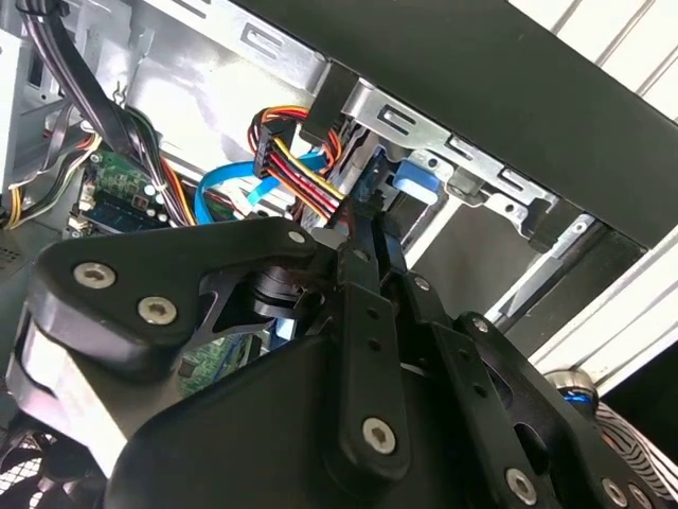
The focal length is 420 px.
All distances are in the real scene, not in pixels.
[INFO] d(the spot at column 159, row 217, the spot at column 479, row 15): 26.6 cm.
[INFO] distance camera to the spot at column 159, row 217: 31.3 cm.
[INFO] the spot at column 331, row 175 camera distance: 21.9 cm.
